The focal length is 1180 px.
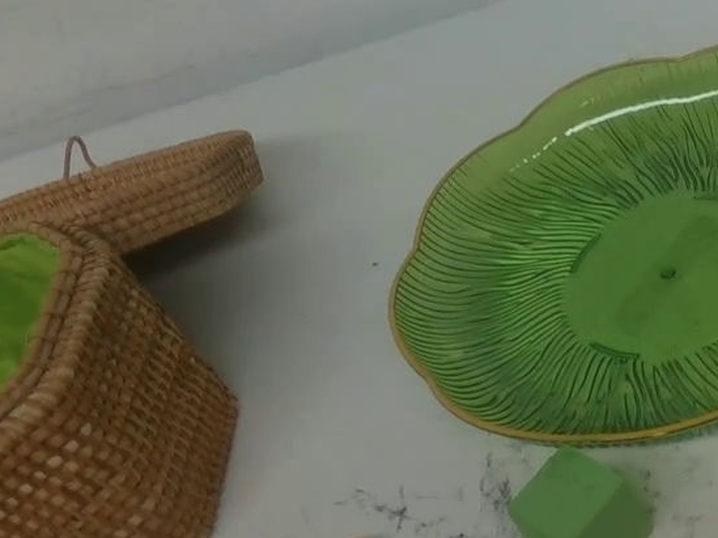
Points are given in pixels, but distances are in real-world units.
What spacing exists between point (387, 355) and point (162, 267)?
0.708 feet

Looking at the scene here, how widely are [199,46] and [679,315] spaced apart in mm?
506

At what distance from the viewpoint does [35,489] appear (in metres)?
0.492

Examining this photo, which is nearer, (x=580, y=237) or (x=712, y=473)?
(x=712, y=473)

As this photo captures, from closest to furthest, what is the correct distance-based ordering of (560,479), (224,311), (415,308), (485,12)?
(560,479) < (415,308) < (224,311) < (485,12)

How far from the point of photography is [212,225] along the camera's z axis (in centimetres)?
77.2

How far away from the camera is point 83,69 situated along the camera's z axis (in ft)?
3.076

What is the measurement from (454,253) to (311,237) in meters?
0.143

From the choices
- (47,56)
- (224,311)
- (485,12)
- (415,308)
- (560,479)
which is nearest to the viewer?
(560,479)

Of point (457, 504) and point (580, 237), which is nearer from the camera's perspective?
point (457, 504)

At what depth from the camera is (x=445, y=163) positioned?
69.9cm

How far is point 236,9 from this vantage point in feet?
2.892

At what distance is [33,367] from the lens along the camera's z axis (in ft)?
1.632

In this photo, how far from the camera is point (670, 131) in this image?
58.6 cm

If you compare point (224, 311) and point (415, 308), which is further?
point (224, 311)

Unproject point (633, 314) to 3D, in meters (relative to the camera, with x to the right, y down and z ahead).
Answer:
(0.125, 0.021, 0.533)

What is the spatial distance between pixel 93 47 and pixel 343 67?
20.1 cm

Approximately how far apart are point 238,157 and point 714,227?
27.5 cm

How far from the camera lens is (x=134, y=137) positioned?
0.916 meters

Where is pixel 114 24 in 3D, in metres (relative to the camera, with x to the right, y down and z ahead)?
(-0.177, -0.181, 0.904)

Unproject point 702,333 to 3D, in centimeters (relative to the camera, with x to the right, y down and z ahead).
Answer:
(14.9, 2.9, 50.4)

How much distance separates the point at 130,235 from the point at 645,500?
312 mm

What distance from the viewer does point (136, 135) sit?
917 millimetres
